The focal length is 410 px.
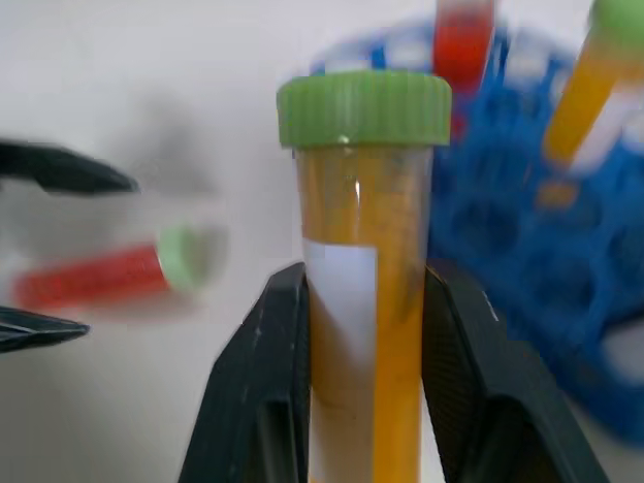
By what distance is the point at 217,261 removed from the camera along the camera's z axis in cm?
23.4

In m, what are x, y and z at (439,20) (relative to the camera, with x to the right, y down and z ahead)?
(0.054, -0.102, 0.187)

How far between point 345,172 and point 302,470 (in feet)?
0.162

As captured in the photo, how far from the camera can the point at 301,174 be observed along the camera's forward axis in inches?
2.98

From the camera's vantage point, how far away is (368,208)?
0.227 ft

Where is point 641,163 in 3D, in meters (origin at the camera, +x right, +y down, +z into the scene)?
(0.142, -0.035, 0.180)

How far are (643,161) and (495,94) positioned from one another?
2.88 inches

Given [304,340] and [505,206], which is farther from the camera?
[505,206]

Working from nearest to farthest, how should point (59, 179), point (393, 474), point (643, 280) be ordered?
point (393, 474) → point (643, 280) → point (59, 179)

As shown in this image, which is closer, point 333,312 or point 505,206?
point 333,312

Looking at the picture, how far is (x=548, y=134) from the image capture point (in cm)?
18.0

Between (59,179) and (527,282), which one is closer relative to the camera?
(527,282)

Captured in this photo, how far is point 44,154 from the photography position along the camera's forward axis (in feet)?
0.656

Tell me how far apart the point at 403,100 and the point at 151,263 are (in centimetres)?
18.0

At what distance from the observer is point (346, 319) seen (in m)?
0.074

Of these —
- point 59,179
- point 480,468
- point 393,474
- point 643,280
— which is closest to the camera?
point 480,468

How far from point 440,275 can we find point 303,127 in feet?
0.119

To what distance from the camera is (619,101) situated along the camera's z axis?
0.150m

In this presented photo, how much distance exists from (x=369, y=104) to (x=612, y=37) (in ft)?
0.388

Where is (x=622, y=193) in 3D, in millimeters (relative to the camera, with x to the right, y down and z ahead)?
(130, -21, 175)

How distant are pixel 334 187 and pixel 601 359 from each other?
140 millimetres

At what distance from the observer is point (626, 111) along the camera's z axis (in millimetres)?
155

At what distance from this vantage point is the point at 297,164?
0.250 ft
